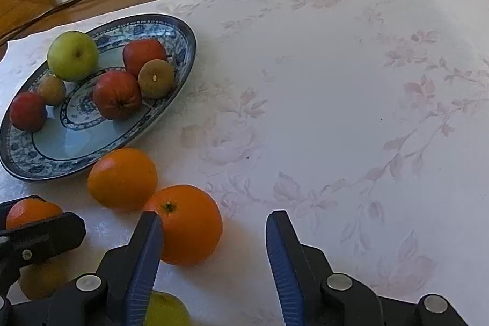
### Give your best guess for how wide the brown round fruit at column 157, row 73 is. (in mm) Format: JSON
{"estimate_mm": 23}

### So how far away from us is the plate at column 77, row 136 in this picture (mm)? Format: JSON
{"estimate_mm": 218}

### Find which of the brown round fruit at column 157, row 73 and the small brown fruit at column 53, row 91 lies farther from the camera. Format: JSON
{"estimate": "small brown fruit"}

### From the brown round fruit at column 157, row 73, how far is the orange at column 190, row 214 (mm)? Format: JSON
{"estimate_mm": 103}

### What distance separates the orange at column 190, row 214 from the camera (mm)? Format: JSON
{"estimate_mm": 130}

